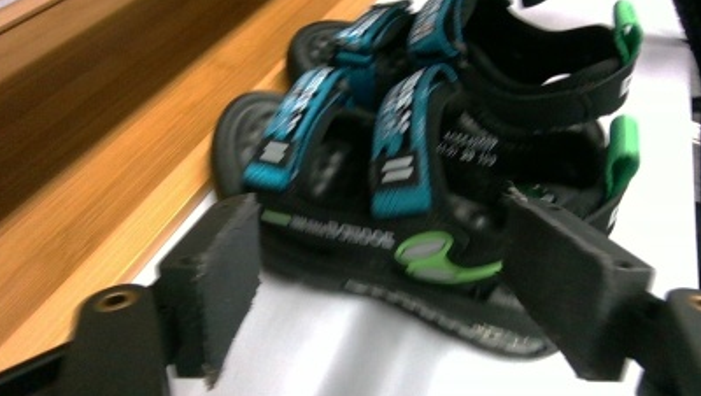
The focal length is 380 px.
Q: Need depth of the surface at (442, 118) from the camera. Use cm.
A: ~15.6 centimetres.
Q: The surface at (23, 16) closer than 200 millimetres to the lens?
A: No.
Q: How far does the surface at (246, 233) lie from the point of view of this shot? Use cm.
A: ~8.8 centimetres.
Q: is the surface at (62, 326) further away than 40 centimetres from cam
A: No.
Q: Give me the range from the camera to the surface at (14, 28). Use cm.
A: ~27.0 centimetres.
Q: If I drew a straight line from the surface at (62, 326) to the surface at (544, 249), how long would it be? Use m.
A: ~0.187 metres.
